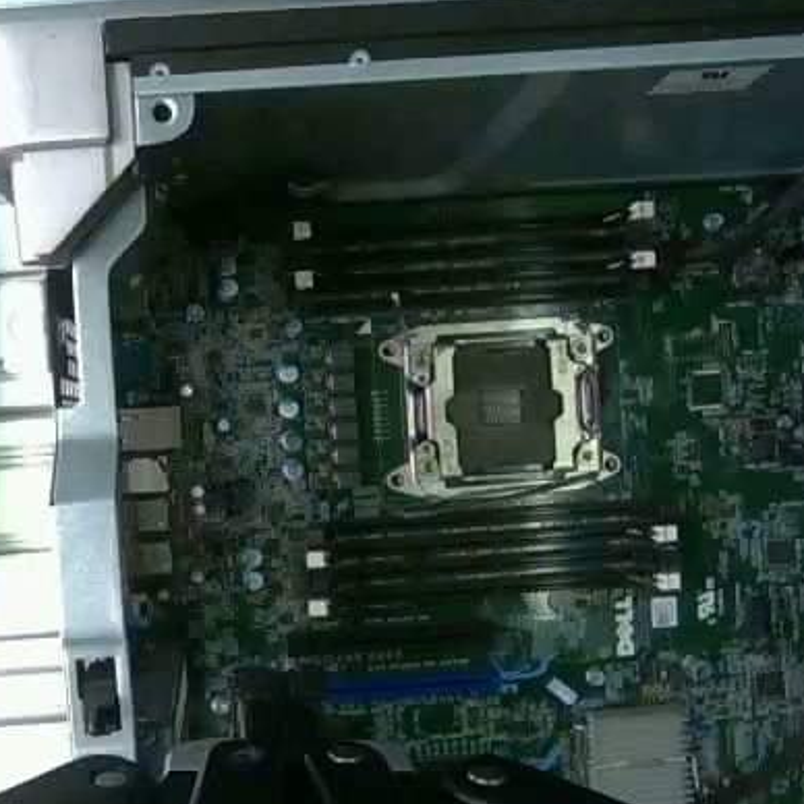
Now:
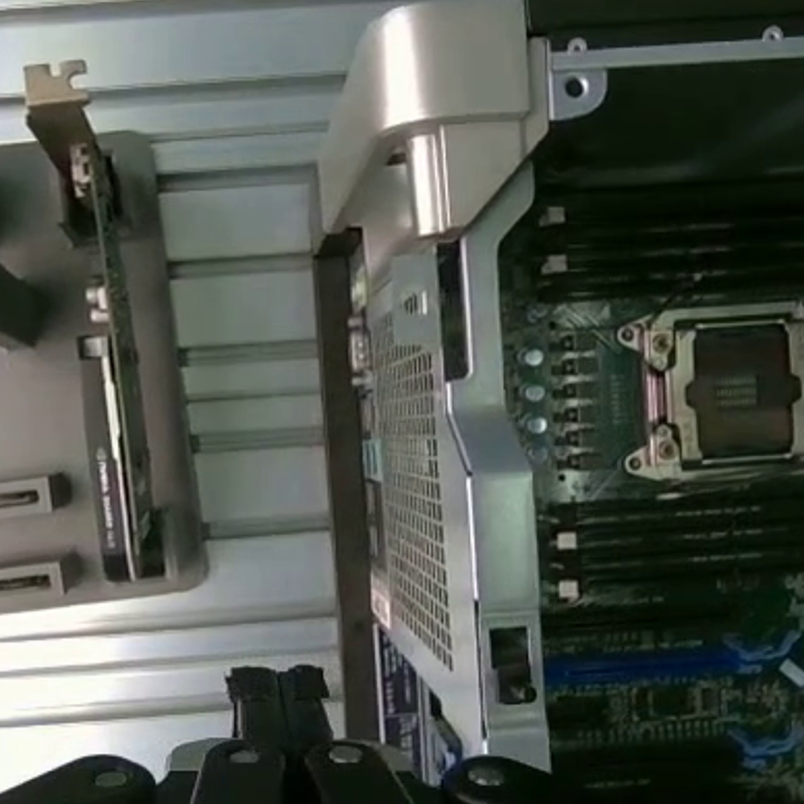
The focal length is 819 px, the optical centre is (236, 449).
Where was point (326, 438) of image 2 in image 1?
hidden
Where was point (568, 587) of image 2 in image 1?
[319, 606]
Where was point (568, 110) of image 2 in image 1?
[155, 136]
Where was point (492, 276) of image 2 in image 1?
[102, 302]
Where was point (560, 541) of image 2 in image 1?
[309, 560]
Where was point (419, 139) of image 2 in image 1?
[16, 166]
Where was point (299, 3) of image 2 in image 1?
[69, 18]
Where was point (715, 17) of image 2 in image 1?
[300, 42]
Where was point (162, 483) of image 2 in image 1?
out of view
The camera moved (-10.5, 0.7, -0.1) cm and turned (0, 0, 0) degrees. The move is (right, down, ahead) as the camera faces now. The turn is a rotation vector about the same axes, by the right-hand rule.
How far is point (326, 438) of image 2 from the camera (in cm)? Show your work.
Same point in image 1: hidden, so can't triangulate
Depth ~ 35.7 cm
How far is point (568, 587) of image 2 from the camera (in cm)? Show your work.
Same point in image 1: (319, 606)
Lens distortion: small
With the camera's turn undone = (319, 606) rotated by (0, 0, 0) degrees = (319, 606)
Shift in x = 319 - 568 = -249 px
Pixels from centre = 319 - 236 = 83 px
Depth = (focal length * move right - pixels from centre * move ahead) / shift = (819 * (-10.5) - 83 * (-0.1)) / (-249) = (-8599.5 - (-8.3)) / (-249) = -8591.2 / (-249) = 34.5 cm
